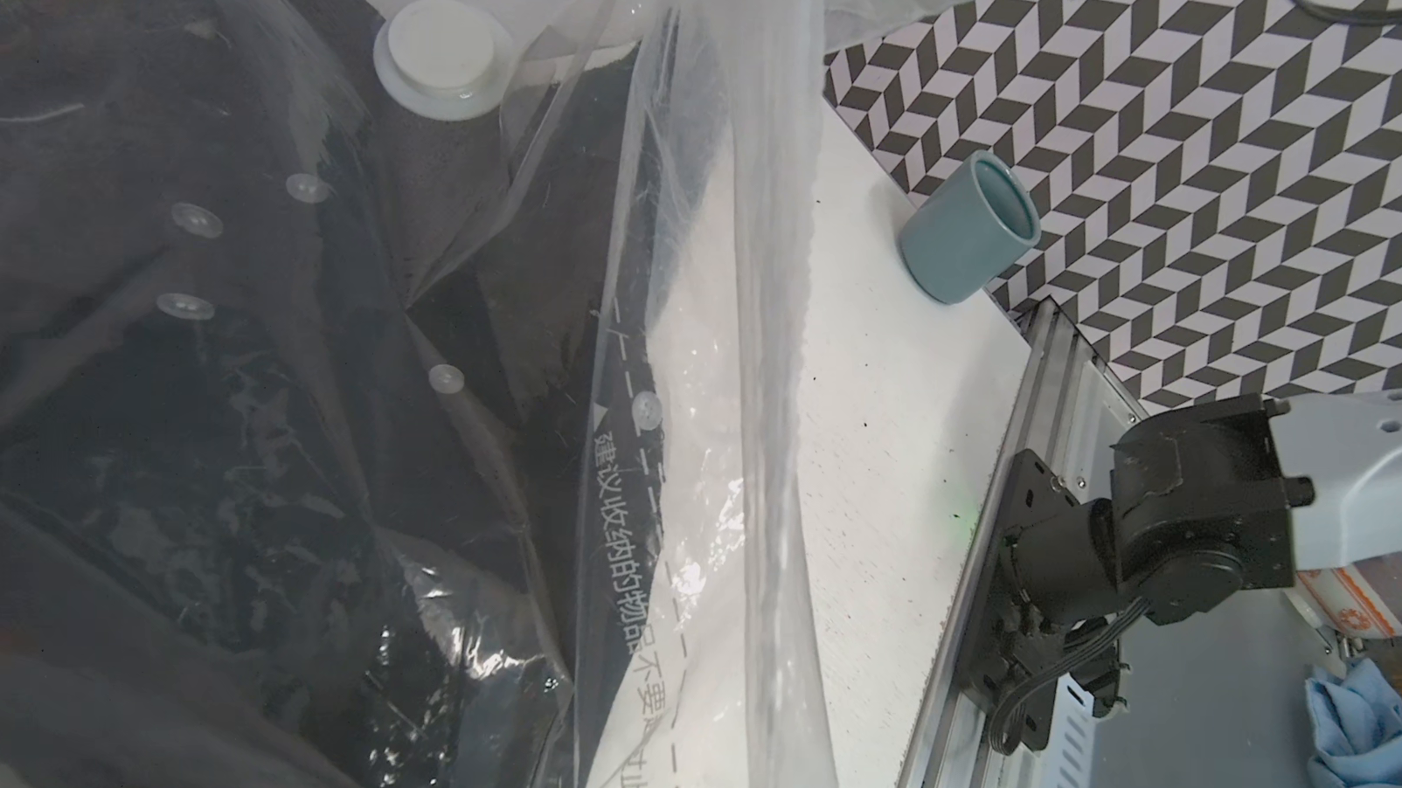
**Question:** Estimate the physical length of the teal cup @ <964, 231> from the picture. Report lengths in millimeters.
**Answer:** 103 millimeters, roughly.

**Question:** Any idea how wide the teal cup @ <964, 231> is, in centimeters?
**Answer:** Best guess: 7.3 centimeters.

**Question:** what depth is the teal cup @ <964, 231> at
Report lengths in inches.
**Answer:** Maybe 16.3 inches.

